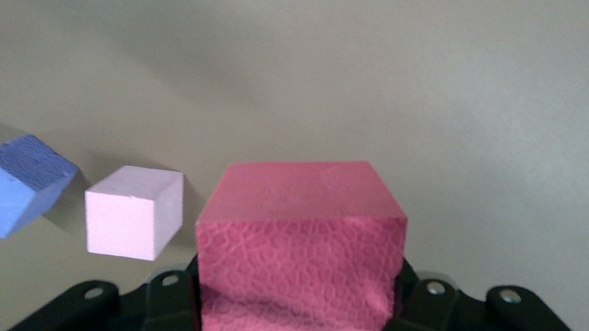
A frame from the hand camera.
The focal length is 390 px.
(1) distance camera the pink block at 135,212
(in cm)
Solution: Around 33.3 cm.
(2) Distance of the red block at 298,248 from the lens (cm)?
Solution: Around 10.8 cm.
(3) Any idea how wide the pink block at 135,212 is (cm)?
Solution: Around 9.1 cm.
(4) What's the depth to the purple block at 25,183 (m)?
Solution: Around 0.340 m.
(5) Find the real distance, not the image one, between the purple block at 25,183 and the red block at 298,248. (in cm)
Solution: Around 34.6 cm.
